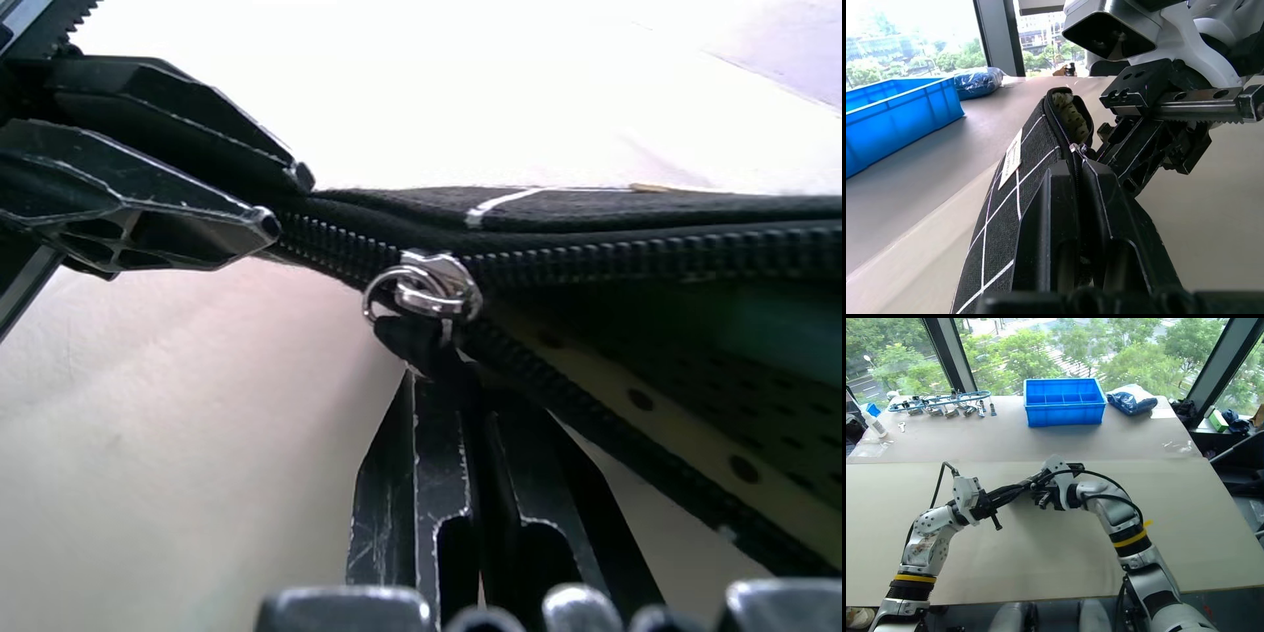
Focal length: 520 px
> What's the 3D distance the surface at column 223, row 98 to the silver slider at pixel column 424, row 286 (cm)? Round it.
5 centimetres
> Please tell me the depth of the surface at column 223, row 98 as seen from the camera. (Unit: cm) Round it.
8 centimetres
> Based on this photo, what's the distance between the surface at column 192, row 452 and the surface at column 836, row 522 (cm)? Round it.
15 centimetres
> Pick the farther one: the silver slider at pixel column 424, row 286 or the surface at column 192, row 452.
the surface at column 192, row 452
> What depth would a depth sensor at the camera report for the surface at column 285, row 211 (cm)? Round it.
8 centimetres
